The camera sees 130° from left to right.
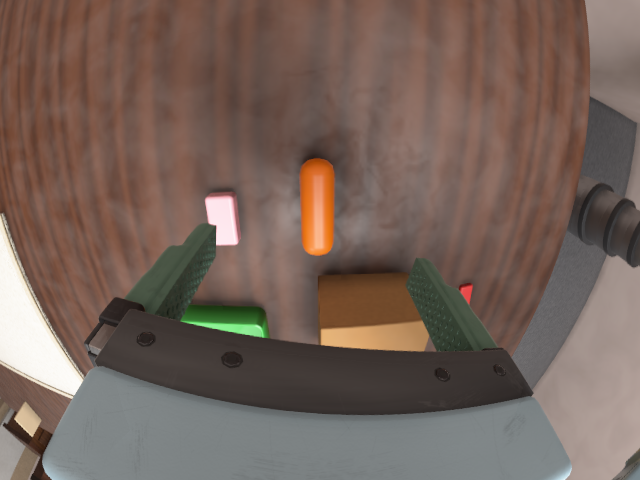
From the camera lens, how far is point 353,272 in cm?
30.0

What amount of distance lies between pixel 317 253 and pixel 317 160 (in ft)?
0.275

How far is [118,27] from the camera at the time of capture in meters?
0.172

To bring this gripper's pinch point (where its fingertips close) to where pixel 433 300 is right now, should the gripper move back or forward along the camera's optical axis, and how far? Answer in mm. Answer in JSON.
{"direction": "back", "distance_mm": 27}

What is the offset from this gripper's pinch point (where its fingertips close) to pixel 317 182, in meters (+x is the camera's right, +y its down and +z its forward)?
(0.000, -0.056, 0.074)

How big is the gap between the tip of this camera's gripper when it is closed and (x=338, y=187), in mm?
123

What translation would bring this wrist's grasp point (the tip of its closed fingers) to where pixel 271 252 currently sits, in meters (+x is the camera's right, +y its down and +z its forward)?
(-0.048, 0.003, 0.134)

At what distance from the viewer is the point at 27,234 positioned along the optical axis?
0.262 meters

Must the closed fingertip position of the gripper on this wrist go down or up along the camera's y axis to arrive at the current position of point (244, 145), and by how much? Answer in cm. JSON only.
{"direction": "up", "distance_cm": 9.5}

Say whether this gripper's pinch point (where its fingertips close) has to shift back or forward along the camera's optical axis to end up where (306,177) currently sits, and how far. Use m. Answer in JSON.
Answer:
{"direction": "forward", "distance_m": 0.074}

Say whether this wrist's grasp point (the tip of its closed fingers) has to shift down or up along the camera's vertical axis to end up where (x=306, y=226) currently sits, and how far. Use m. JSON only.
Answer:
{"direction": "up", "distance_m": 0.021}

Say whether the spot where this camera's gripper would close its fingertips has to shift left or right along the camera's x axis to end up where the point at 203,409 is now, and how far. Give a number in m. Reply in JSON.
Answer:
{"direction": "left", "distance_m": 0.019}

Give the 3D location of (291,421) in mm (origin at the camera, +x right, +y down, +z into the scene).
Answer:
(-5, 33, 44)

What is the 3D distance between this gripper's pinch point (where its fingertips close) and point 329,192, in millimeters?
95

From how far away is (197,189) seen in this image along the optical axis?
0.833 feet

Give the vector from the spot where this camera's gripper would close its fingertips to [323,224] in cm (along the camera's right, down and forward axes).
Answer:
(0.5, -2.3, 9.1)

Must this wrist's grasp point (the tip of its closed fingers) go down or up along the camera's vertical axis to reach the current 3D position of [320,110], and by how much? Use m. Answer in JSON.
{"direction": "up", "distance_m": 0.122}

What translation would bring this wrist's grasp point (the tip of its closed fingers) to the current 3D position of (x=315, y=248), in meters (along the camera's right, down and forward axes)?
(-0.002, -0.002, 0.100)

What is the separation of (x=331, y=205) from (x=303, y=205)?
2.4cm

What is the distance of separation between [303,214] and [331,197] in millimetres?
29
